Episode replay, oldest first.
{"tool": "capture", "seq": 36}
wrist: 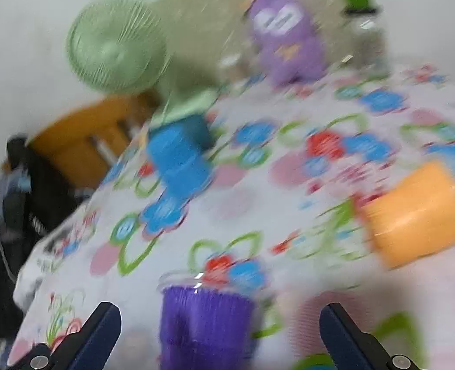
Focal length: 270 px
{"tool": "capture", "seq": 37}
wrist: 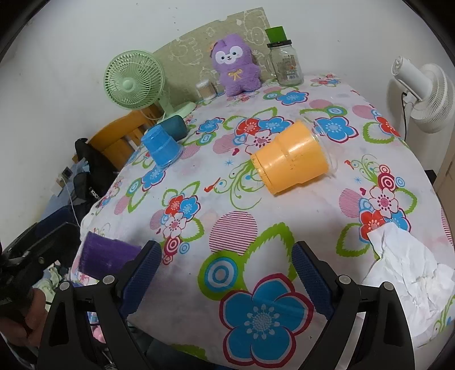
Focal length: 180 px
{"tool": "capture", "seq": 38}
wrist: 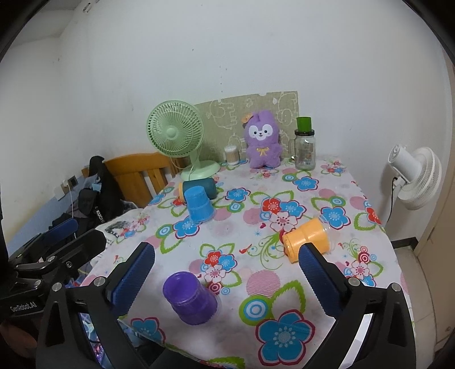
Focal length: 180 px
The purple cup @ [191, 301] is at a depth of 19.1 centimeters.
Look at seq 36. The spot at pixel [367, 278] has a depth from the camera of 18.5 centimeters.
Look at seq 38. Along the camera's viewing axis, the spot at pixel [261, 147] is 62.9 centimeters out.
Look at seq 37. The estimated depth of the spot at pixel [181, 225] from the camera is 23.7 centimeters.
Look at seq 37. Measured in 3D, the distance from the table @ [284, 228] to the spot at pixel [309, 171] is 6.4 centimeters.
